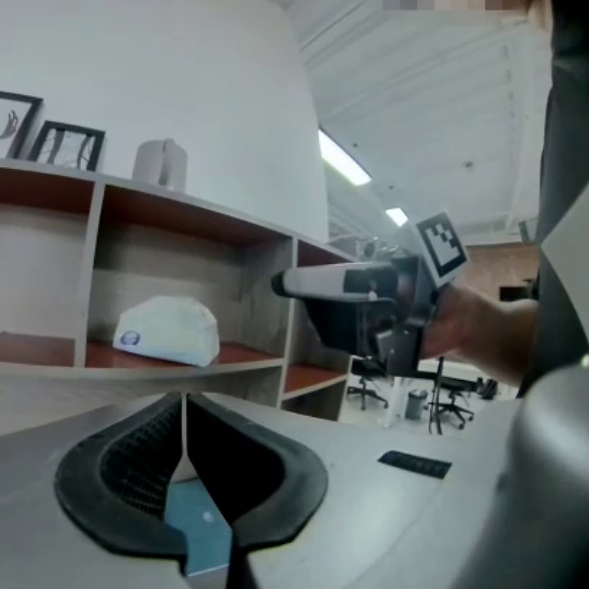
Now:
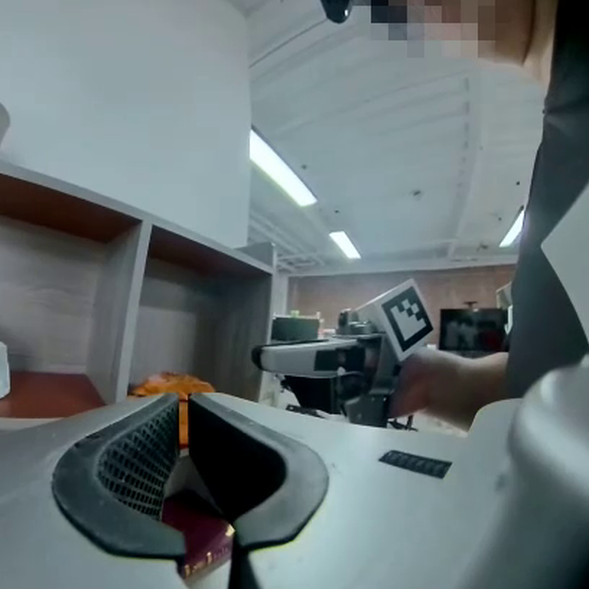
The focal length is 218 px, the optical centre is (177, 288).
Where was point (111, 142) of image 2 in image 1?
[234, 169]
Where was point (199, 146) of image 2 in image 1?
[289, 162]
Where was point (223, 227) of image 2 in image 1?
[311, 227]
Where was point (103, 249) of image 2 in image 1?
[240, 252]
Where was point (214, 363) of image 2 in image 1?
[311, 334]
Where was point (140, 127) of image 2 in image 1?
[249, 154]
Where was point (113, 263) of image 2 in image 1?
[257, 265]
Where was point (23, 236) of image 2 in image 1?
[193, 248]
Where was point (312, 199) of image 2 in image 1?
[366, 178]
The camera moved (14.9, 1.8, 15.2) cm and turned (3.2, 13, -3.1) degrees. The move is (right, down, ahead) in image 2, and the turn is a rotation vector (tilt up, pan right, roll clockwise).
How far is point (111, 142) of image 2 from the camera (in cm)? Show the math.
Same point in image 1: (234, 169)
Lens distortion: too large to triangulate
Depth by eye ≈ 32.8 cm
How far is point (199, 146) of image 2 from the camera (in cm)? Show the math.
Same point in image 1: (289, 162)
Lens distortion: too large to triangulate
Depth by eye ≈ 44.7 cm
